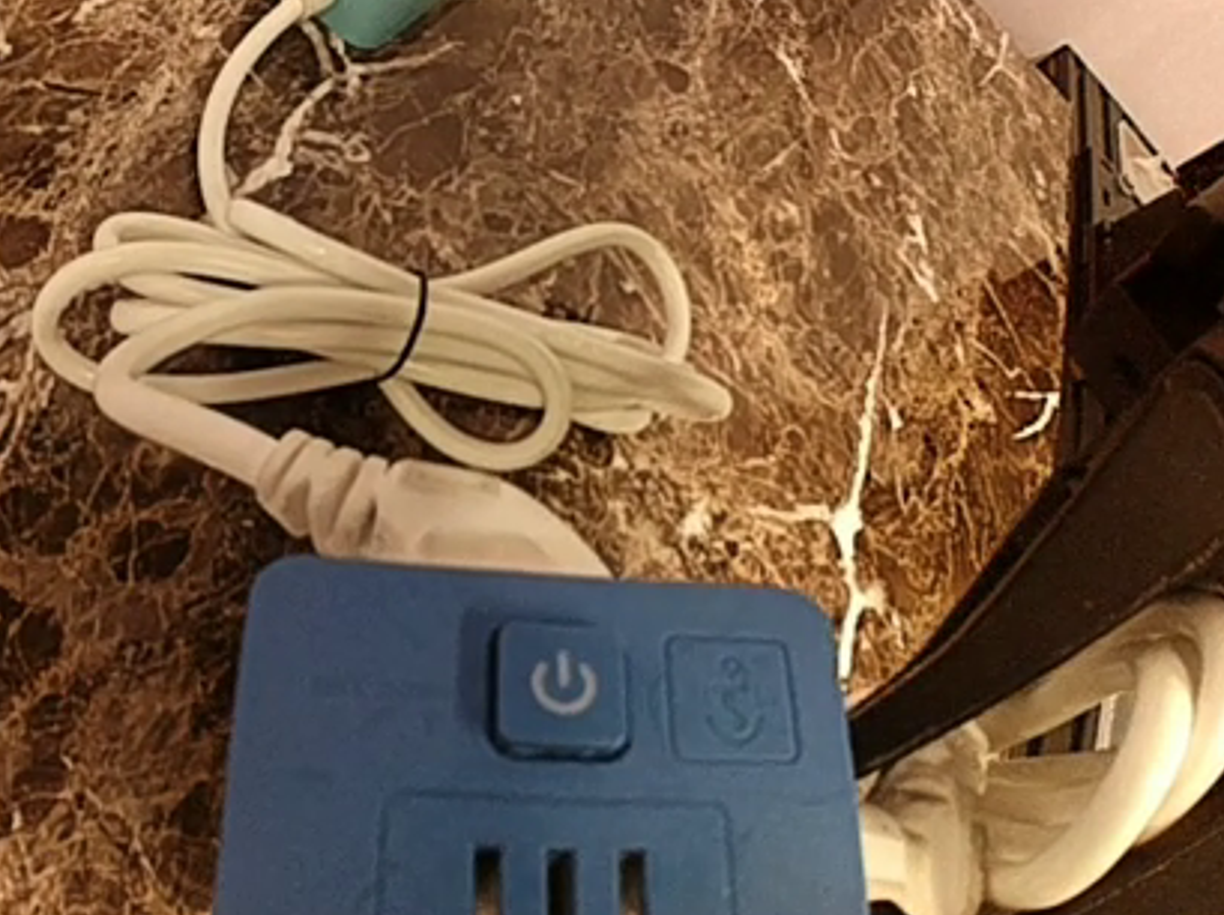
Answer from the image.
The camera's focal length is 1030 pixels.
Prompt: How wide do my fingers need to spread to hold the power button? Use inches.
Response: Somewhere near 0.5 inches.

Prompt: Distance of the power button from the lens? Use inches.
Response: That's 3.6 inches.

